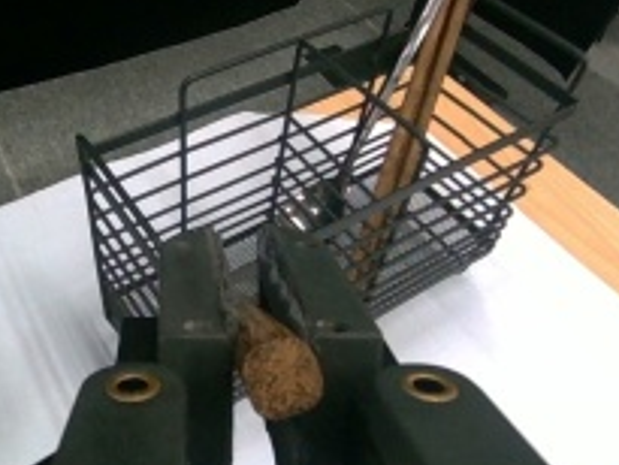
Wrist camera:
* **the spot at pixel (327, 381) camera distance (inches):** 3.1
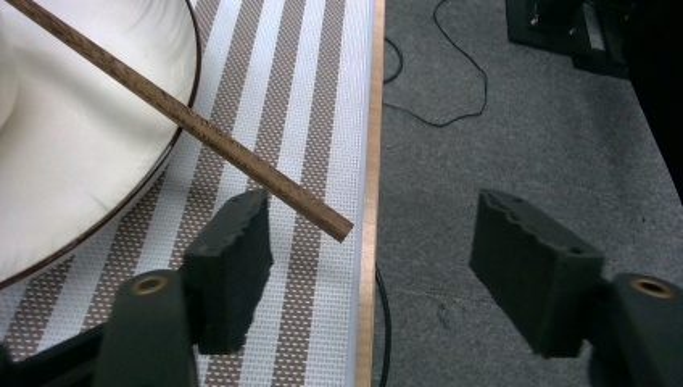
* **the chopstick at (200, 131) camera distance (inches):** 4.0
